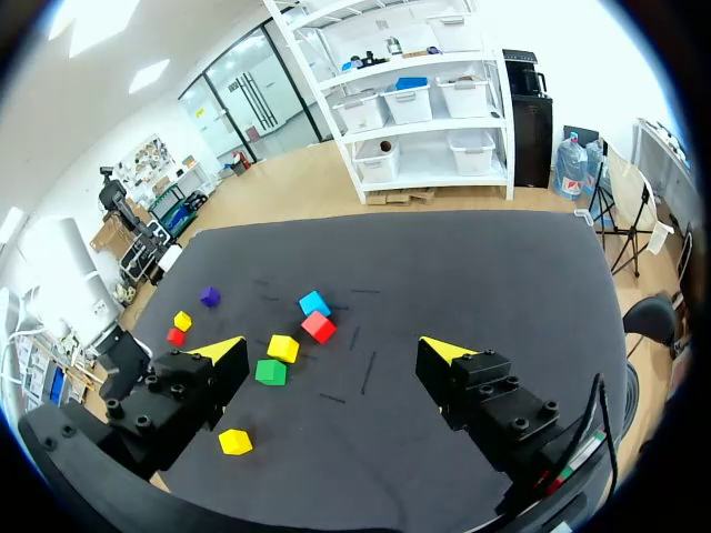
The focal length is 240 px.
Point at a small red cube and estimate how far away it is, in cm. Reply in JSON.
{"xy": [317, 324], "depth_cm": 30.2}
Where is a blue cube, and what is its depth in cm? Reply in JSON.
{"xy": [312, 302], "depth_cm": 33.1}
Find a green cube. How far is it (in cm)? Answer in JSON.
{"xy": [270, 371], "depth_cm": 27.6}
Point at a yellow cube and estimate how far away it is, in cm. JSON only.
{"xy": [282, 349], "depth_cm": 29.4}
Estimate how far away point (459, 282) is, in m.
0.29
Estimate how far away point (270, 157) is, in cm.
388.5
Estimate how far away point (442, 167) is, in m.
1.46
